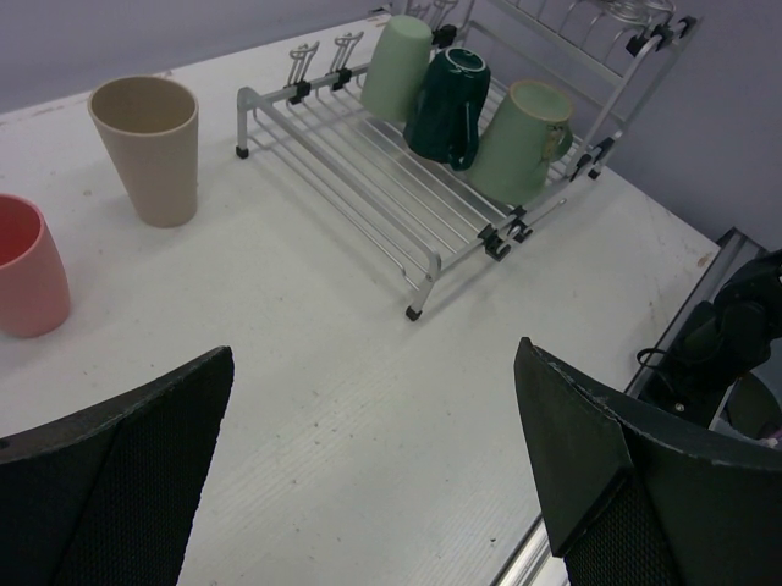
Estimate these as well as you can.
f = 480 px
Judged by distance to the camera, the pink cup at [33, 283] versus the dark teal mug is closer.
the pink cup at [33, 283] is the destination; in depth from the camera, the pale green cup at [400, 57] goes closer
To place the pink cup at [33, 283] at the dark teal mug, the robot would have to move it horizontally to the right in the image.
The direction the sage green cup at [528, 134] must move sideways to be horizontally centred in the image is left.
